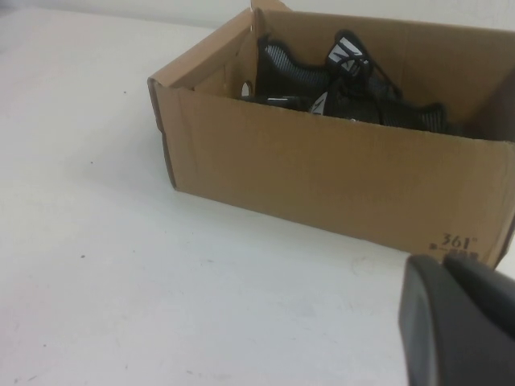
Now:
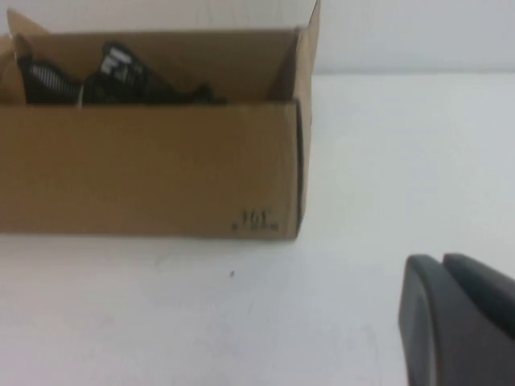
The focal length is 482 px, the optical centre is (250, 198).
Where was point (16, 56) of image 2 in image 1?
[254, 32]
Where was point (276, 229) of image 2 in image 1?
[475, 258]
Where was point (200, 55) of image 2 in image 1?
[427, 53]
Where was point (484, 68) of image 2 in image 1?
out of view
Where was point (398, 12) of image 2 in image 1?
out of view
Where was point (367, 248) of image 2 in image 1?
out of view
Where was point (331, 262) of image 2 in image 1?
out of view
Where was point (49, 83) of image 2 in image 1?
[280, 64]
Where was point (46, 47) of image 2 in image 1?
[281, 26]
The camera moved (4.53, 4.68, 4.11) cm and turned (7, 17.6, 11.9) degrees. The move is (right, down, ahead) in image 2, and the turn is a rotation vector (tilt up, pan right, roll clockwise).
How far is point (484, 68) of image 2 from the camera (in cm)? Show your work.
Same point in image 1: out of view, so can't triangulate
Depth: about 73.9 cm
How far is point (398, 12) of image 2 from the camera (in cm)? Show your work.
Same point in image 1: out of view, so can't triangulate
Depth: about 70.6 cm
